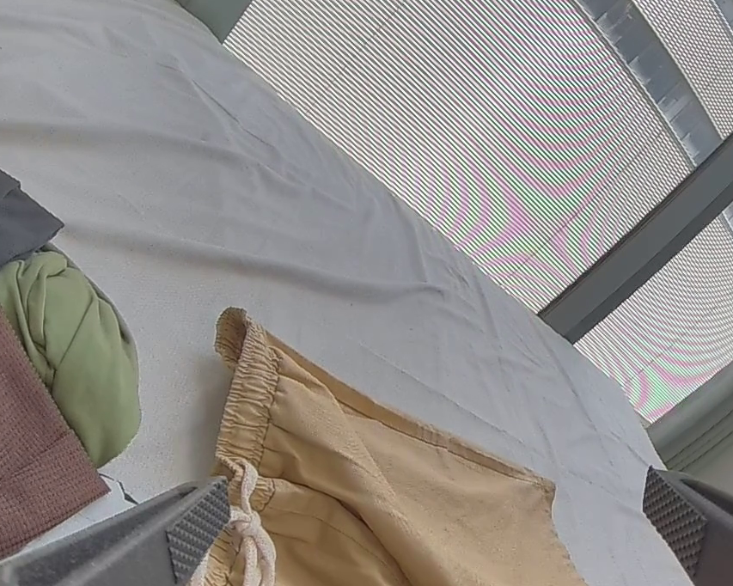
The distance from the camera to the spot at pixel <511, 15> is nine hundred fifty-nine millimetres.
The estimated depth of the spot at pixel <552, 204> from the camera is one thousand two hundred fifty-eight millimetres.
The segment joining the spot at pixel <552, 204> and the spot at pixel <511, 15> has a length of five hundred sixty-eight millimetres.
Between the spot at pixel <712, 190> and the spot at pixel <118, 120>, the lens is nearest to the spot at pixel <118, 120>.
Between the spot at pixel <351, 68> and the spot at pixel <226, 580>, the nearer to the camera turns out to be the spot at pixel <226, 580>.
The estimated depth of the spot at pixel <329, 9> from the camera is nine hundred seventy-eight millimetres.
